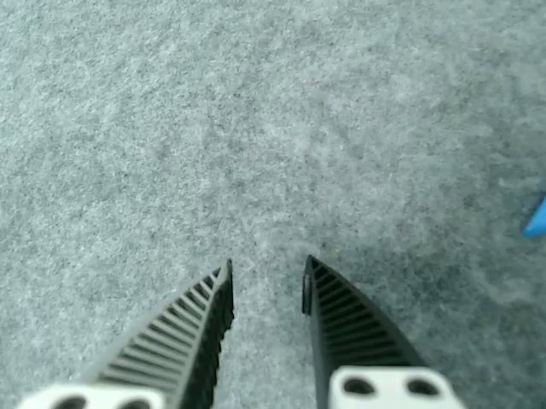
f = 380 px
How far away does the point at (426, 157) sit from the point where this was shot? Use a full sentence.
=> The z-distance from the camera to the point at (426, 157) is 5.5 inches.
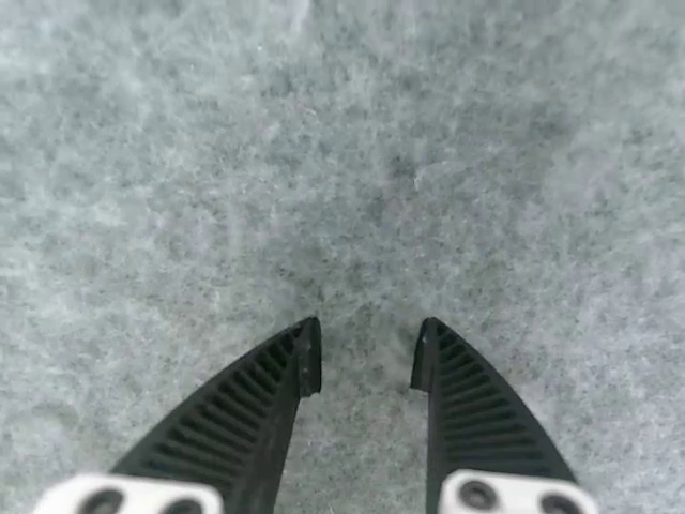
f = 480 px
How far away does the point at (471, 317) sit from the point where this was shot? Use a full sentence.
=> The z-distance from the camera to the point at (471, 317) is 5.1 inches.
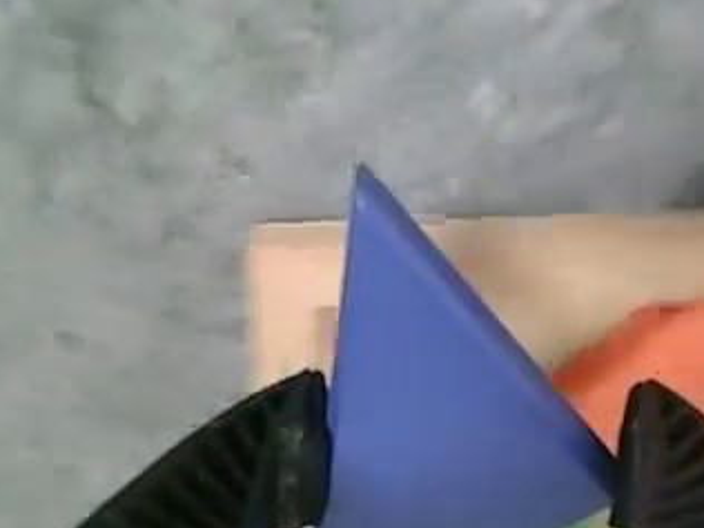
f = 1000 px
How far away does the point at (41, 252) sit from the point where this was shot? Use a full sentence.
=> The z-distance from the camera to the point at (41, 252) is 5.9 inches.
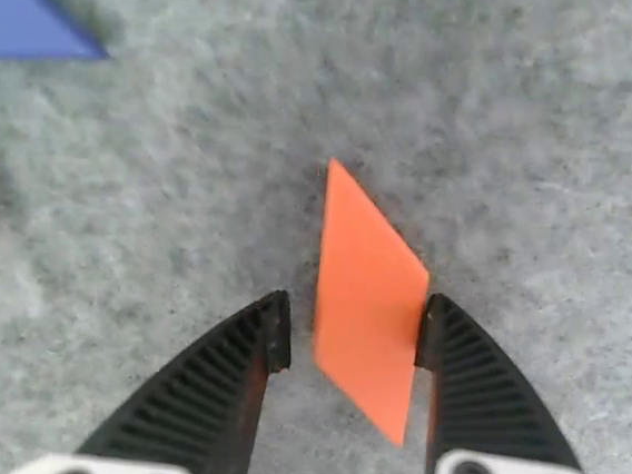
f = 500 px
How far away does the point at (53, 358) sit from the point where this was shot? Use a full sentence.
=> The z-distance from the camera to the point at (53, 358) is 5.2 inches.
